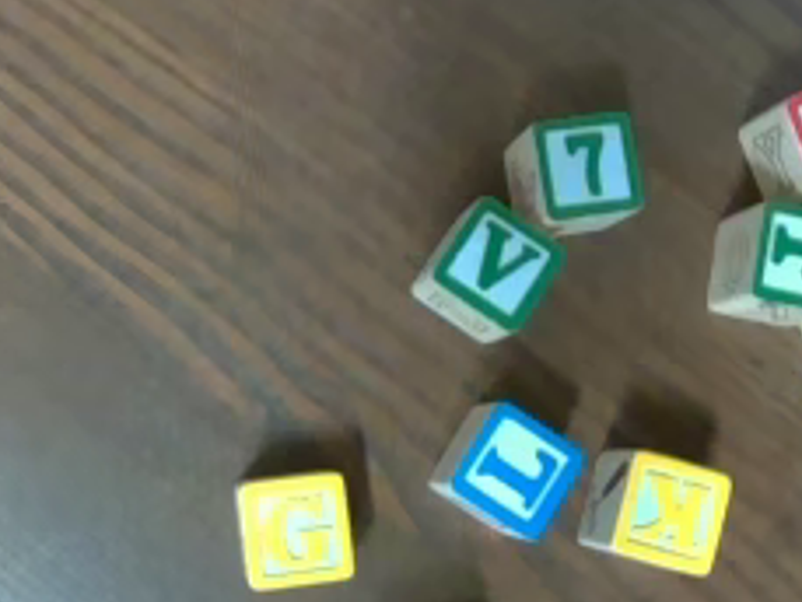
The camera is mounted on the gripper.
Would a 1.9 cm slot accommodate the pale-yellow-topped cube at [295, 530] widthwise? No
how far away is the pale-yellow-topped cube at [295, 530] from the camera in this shot
Reply in plain English. In camera coordinates, the pale-yellow-topped cube at [295, 530] has a depth of 32.1 cm.
